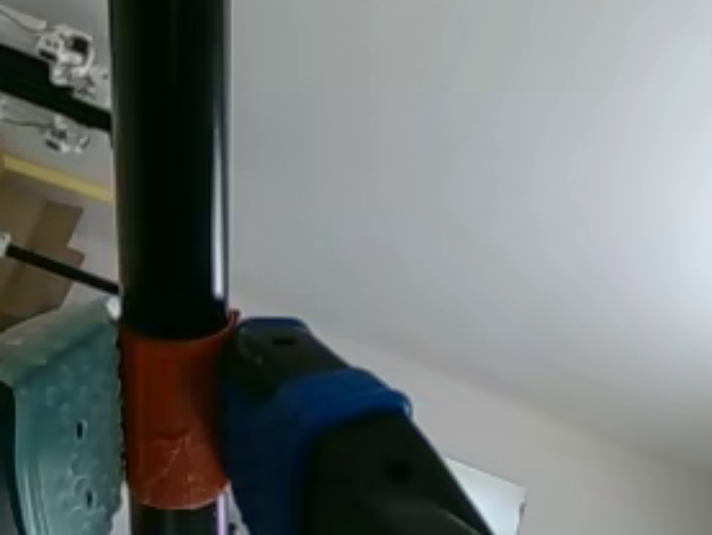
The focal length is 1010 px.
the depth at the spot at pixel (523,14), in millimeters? 1477 millimeters
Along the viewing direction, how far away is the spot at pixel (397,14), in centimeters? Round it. 154 centimeters
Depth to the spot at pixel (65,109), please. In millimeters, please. 1707 millimeters
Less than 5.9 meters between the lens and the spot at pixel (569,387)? yes
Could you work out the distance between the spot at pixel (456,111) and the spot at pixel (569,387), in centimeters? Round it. 96 centimeters
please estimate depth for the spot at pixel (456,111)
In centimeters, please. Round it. 170 centimeters
